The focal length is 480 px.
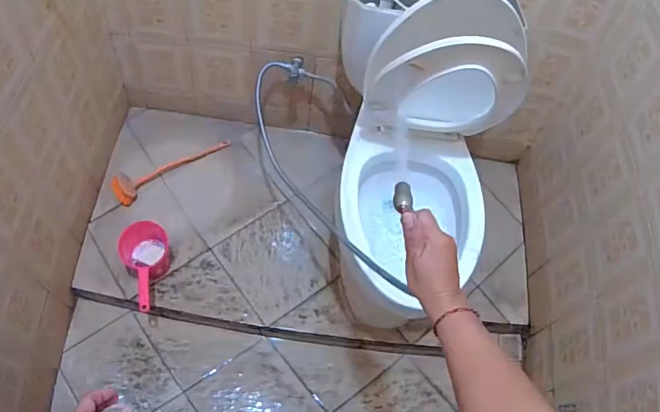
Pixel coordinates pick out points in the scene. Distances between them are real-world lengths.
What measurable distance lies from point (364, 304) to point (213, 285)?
47.6 cm

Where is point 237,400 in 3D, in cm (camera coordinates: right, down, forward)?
(-25.9, 55.6, 127.8)

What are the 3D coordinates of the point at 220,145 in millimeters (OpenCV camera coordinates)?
(-377, -209, 1631)

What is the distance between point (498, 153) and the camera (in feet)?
5.793

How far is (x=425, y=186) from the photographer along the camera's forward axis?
48.33 inches

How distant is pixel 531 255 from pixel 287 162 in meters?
0.893

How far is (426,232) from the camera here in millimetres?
573

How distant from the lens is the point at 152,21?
133.4 cm

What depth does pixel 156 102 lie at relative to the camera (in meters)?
1.639

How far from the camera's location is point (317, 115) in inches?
64.06

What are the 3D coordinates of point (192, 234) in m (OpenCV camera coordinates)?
(-0.427, 0.091, 1.453)

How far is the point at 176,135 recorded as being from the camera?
5.333 ft

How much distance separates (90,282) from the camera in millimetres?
1319

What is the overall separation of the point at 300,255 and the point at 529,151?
888 mm

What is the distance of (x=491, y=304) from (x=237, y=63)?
111.3cm

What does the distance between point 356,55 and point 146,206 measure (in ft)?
2.782

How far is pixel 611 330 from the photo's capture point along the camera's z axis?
1016mm
